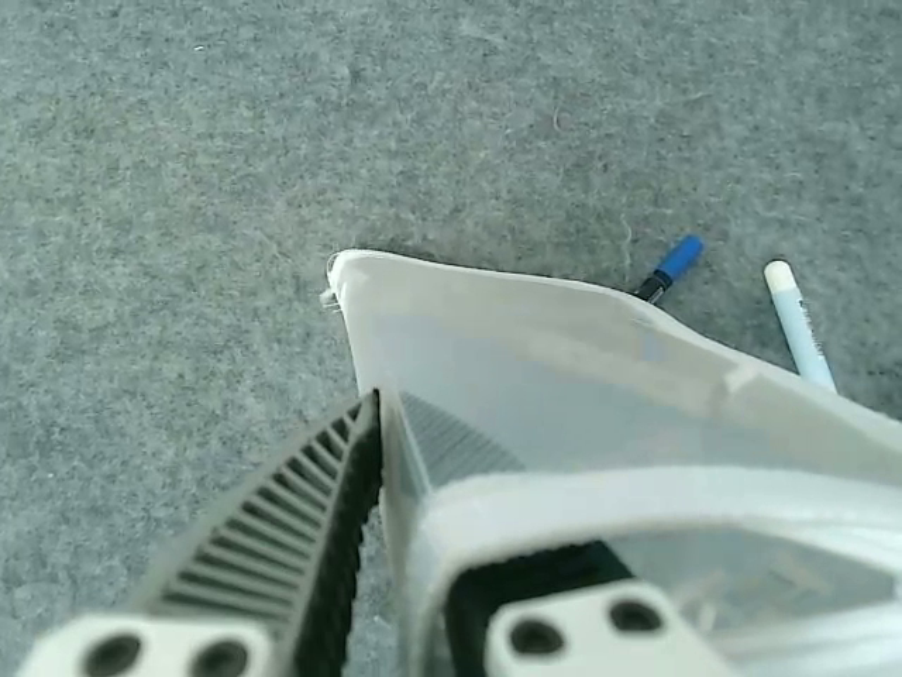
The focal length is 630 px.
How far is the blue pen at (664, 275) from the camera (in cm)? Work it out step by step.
Actual span ≈ 3.7 cm
Edge pixels: (643, 298), (699, 239)
Span in pixels = √((699 - 643)² + (298 - 239)²) = 81 px
Distance = focal length · actual span / span in pixels = 630 · 3.7 / 81 = 28.8 cm
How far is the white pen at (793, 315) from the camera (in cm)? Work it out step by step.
Actual span ≈ 5.8 cm
Edge pixels: (773, 261), (819, 384)
Span in pixels = √((819 - 773)² + (384 - 261)²) = 131 px
Distance = focal length · actual span / span in pixels = 630 · 5.8 / 131 = 27.9 cm
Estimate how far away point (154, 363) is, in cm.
27.5
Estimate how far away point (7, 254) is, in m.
0.282
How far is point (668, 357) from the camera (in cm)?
26.7
